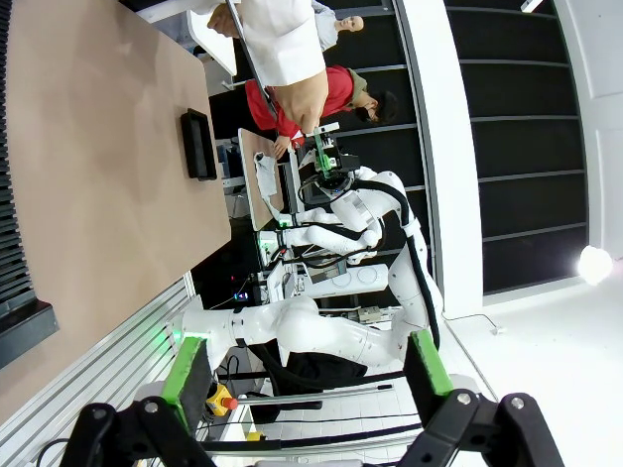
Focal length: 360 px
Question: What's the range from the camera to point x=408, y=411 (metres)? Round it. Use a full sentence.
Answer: The estimated depth of point x=408, y=411 from the camera is 3.2 metres.

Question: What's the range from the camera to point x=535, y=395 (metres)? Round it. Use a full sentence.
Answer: The estimated depth of point x=535, y=395 from the camera is 2.7 metres.

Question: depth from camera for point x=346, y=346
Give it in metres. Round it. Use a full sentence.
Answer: Point x=346, y=346 appears at a camera distance of 0.9 metres.

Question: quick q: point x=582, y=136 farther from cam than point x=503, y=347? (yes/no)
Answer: Yes

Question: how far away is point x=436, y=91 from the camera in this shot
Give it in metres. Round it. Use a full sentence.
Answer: The camera sees point x=436, y=91 at a depth of 4.3 metres.

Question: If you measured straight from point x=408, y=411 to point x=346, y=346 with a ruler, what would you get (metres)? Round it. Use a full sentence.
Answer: Measured in 3D, the distance from point x=408, y=411 to point x=346, y=346 is 2.8 metres.

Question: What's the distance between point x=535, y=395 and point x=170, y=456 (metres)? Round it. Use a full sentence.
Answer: The direct distance between point x=535, y=395 and point x=170, y=456 works out to 3.8 metres.

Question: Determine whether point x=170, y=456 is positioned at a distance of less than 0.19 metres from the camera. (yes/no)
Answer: Yes

